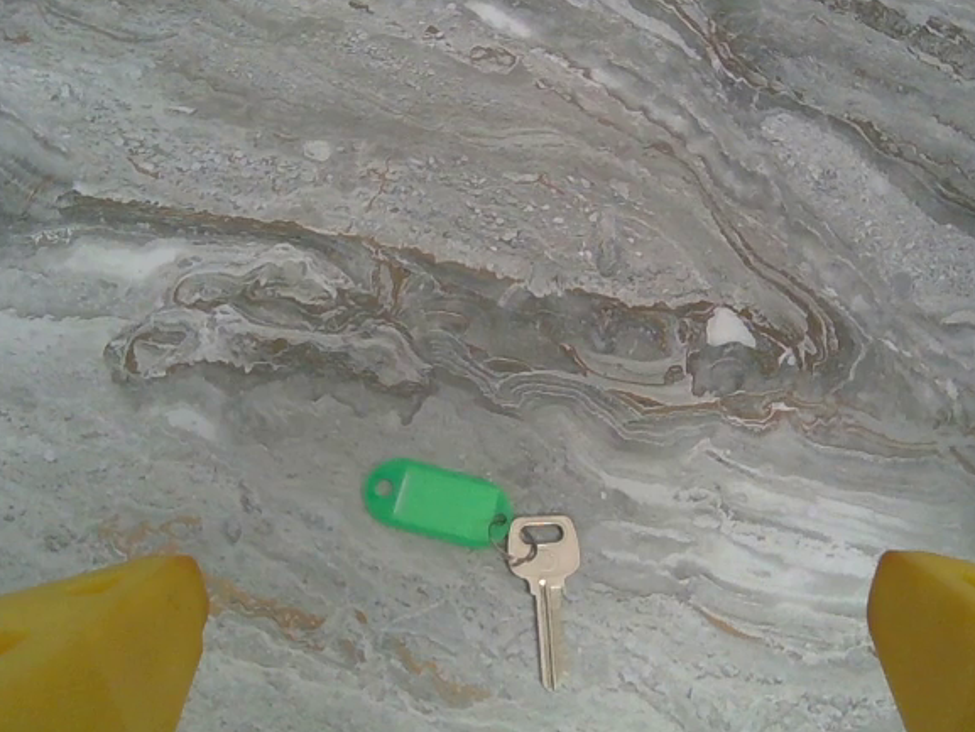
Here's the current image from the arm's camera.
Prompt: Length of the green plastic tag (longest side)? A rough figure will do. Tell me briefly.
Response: Roughly 5 centimeters at its longest.

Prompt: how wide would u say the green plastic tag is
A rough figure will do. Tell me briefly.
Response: Around 2 centimeters across.

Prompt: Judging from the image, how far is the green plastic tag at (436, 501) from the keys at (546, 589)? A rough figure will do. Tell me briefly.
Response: Straight line: 5 centimeters.

